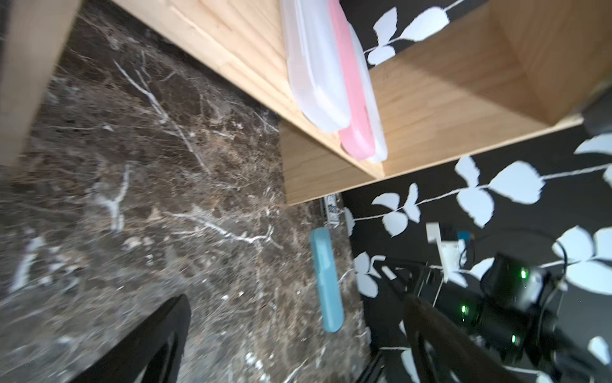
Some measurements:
The pink case at pixel (355, 136) lies at roughly 8 inches from the camera.
With respect to the fingers, the light blue case at pixel (330, 298) is located on the right.
The remaining forward travel before the fingers are even with the light blue case at pixel (330, 298) is 10 inches.
Measured sideways from the fingers, the position of the pink case at pixel (355, 136) is 2 inches to the right.
